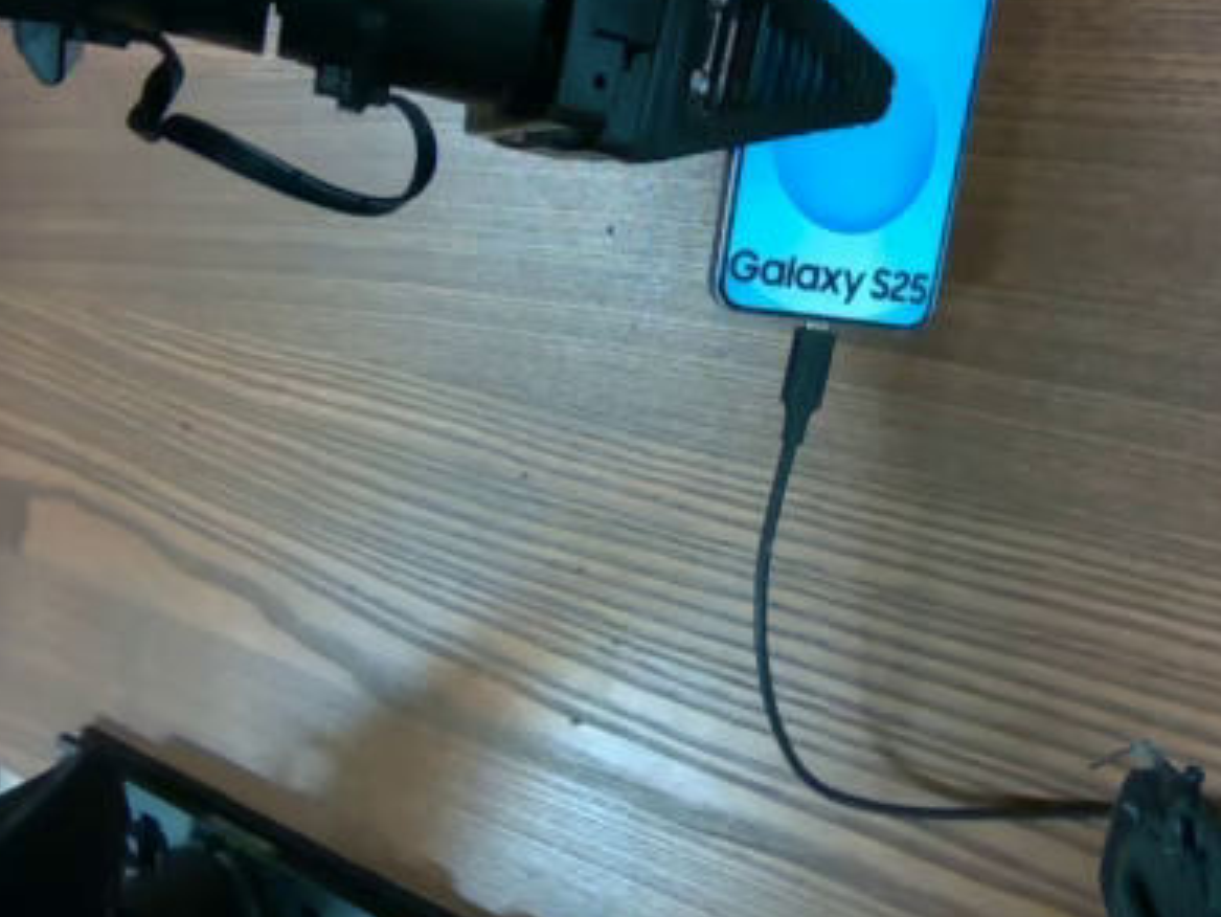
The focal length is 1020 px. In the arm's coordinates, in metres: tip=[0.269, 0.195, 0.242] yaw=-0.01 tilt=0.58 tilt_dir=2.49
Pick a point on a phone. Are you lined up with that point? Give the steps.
Phone: pixel (839, 196)
Spot straight below the gripper: (999, 487)
Gap right in the image ≈ -0.041 m
Gap up in the image ≈ 0.086 m
Image right, in the arm's axes = (cos(yaw), sin(yaw)) = (cos(-0.01), sin(-0.01)) = (1.000, -0.010)
Image up, in the arm's axes = (-sin(yaw), cos(yaw)) = (0.010, 1.000)
Move = gap right * image right + gap up * image up = -0.041 * (1.000, -0.010) + 0.086 * (0.010, 1.000) = (-0.040, 0.086) m
Goal = tip + move = (0.269, 0.195) + (-0.040, 0.086) = (0.229, 0.281) m
Length of the move = sqrt((-0.040)^2 + 0.086^2) = 0.095 m
Lined up (within 0.02 m)? 0.095 >= 0.02, so no
